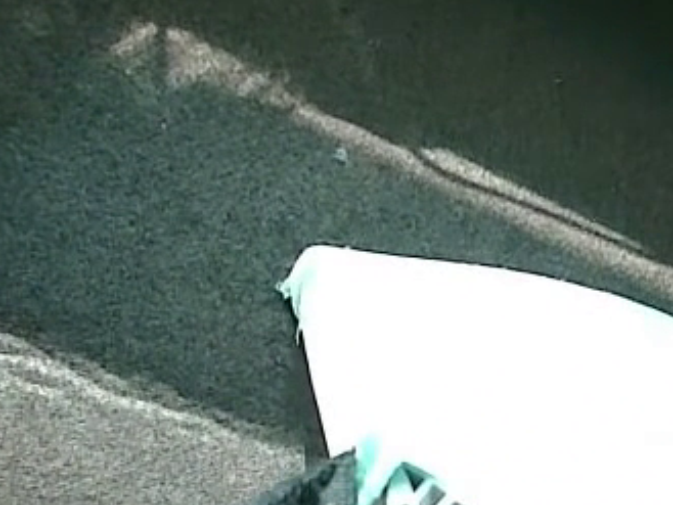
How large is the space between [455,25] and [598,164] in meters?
0.073

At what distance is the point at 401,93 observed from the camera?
0.339 m

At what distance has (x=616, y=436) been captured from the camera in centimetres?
18.2

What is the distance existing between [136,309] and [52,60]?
0.283 feet

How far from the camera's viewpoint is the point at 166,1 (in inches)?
13.24

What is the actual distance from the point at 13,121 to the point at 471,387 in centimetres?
19.9

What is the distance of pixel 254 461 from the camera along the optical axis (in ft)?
0.991

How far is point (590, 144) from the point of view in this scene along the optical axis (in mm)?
343

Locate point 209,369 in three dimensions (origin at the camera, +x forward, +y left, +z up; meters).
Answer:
(0.308, 0.042, -0.038)

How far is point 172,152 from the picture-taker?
1.062ft

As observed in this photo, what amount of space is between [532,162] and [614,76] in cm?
4.9

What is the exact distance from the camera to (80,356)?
304mm

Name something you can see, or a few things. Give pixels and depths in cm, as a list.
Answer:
- pouch [612, 411]: 18.5 cm

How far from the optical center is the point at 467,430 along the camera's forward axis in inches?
7.03

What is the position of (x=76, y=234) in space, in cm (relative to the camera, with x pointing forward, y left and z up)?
(31.4, 8.3, 0.5)
